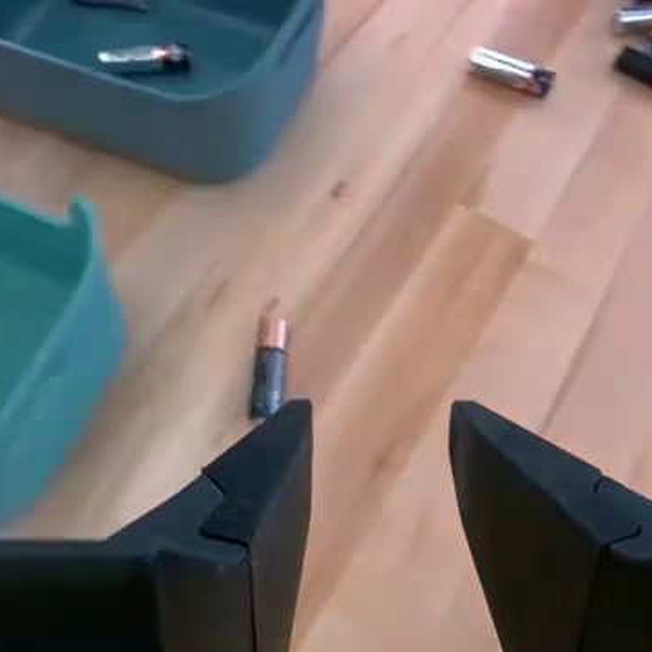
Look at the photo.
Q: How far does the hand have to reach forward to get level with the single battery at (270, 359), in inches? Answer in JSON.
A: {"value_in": 5.9}
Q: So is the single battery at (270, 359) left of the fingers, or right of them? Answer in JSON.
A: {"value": "left"}
